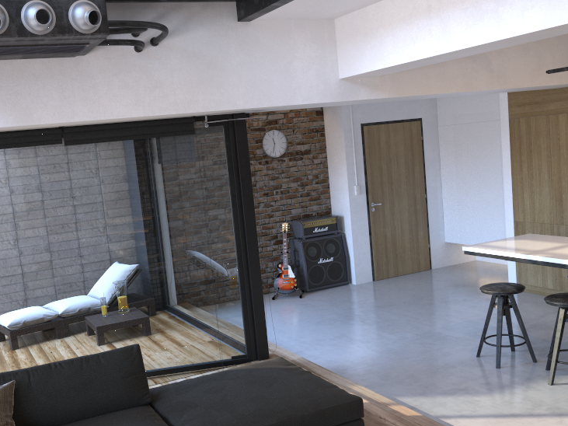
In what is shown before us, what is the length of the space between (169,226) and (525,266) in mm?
4429

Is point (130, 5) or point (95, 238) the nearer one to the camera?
point (130, 5)

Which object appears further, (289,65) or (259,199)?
(259,199)

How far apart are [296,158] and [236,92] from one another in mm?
4375

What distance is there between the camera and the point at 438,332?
6.80 meters

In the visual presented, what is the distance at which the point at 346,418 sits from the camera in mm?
3758

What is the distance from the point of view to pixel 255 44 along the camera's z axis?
5023 mm

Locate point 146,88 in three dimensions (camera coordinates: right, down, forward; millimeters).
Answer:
(-933, -844, 4661)

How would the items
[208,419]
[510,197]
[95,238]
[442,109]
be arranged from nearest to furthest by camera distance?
[208,419] → [95,238] → [510,197] → [442,109]

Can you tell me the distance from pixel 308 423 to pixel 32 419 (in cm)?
149

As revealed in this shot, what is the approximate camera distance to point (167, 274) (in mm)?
5565

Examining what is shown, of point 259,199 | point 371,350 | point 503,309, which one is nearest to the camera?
point 503,309

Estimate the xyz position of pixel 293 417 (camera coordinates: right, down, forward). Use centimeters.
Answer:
(5, 109, 362)

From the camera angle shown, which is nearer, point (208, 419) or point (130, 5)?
point (208, 419)

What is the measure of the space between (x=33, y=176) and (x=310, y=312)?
3829 millimetres

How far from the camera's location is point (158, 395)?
13.4 feet

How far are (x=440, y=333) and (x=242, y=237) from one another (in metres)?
2.39

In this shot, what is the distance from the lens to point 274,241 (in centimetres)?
922

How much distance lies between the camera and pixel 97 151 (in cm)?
538

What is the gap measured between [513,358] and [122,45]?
158 inches

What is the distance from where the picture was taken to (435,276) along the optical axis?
9391 mm

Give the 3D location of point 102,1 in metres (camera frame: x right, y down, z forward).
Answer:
(-1.00, -1.16, 3.80)

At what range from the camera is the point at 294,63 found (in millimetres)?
5179
